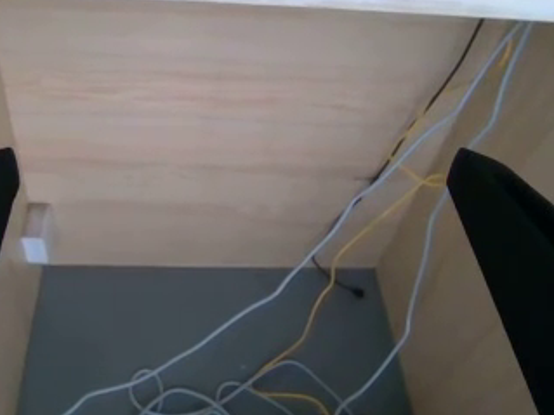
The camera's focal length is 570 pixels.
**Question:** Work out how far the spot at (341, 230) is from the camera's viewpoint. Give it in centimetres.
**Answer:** 122.0

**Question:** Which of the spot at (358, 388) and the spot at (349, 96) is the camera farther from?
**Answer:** spot at (358, 388)

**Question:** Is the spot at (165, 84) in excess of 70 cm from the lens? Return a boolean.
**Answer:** True

